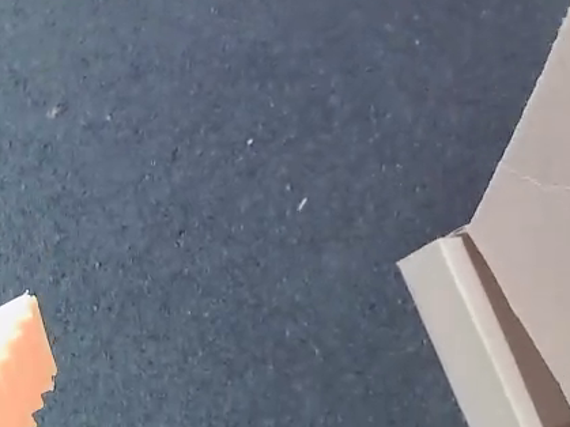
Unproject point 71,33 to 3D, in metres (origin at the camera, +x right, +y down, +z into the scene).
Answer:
(-0.088, -0.072, 0.286)

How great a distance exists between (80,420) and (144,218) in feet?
0.268

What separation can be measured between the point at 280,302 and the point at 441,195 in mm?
71

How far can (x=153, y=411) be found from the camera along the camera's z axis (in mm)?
264

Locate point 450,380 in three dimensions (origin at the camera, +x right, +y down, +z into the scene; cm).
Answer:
(5.9, 6.0, 26.0)

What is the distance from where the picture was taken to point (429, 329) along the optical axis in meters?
0.262

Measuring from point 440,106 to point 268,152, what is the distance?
2.65 inches

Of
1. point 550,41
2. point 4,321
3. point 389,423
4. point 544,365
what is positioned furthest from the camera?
point 550,41

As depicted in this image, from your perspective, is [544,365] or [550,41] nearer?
[544,365]

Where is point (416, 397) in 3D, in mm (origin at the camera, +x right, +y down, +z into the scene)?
(47, 67, 264)

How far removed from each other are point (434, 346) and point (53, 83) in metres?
0.179

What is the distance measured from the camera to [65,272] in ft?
0.893

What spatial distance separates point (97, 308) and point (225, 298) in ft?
0.160

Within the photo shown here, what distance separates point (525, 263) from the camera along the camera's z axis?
0.162 metres

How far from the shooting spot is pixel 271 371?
0.873 feet

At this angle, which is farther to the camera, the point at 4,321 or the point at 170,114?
the point at 170,114

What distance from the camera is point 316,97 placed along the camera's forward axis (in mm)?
281

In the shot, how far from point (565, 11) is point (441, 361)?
0.151 m

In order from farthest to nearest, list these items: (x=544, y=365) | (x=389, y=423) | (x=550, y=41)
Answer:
(x=550, y=41) → (x=389, y=423) → (x=544, y=365)

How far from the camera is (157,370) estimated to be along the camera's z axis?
0.875ft

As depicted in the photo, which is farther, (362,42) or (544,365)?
(362,42)

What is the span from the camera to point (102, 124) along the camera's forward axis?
0.920 ft

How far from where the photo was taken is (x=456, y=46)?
283 millimetres
